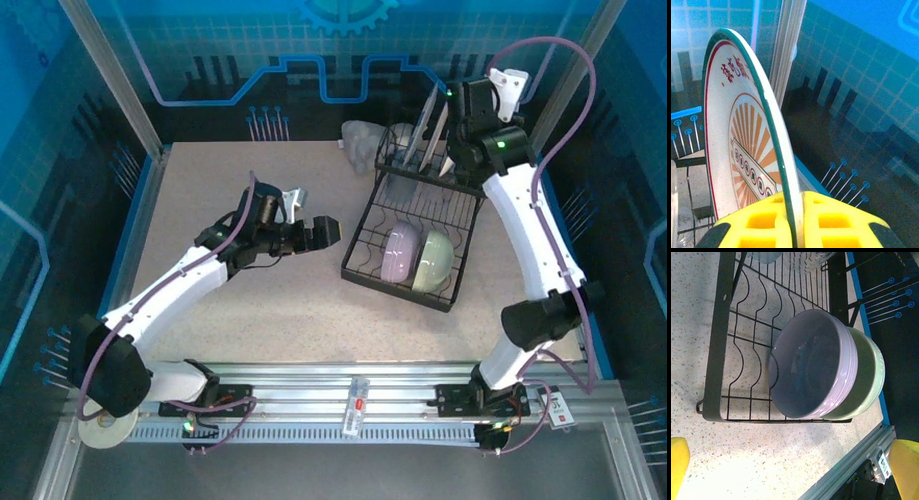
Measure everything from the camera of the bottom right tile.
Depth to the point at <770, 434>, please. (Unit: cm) 34.5 centimetres
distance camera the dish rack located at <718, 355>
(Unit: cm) 23.2 centimetres
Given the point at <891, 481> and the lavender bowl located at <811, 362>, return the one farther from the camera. the point at <891, 481>
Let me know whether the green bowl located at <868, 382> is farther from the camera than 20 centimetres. yes
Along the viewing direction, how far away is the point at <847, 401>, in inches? 11.9 inches
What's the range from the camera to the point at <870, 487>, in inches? 18.1 inches
